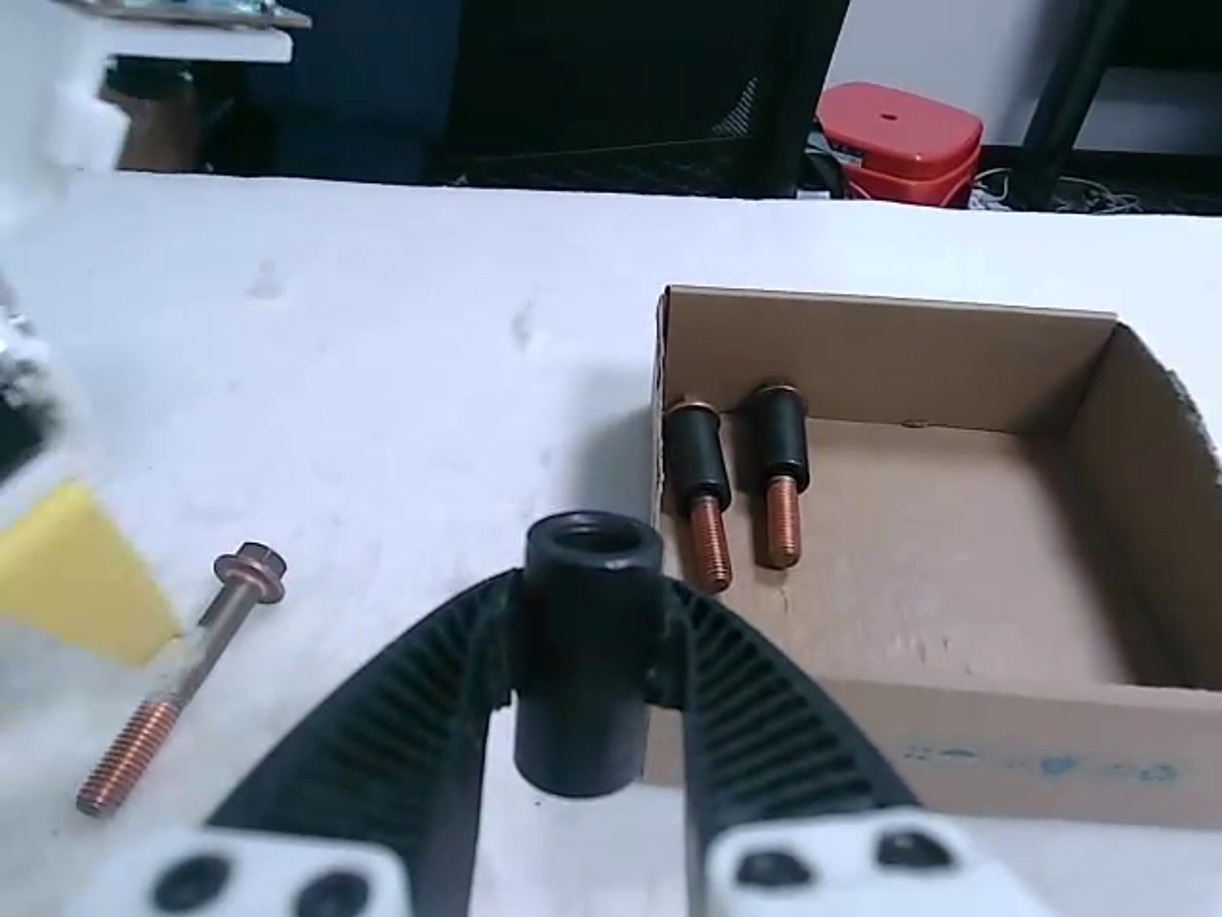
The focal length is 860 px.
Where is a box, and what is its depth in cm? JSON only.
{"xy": [862, 310], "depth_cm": 28.9}
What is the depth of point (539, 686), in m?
0.120
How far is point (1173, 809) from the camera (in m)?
0.218
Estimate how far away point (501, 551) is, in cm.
26.9
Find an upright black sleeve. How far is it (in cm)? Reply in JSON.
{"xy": [589, 669], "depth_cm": 11.6}
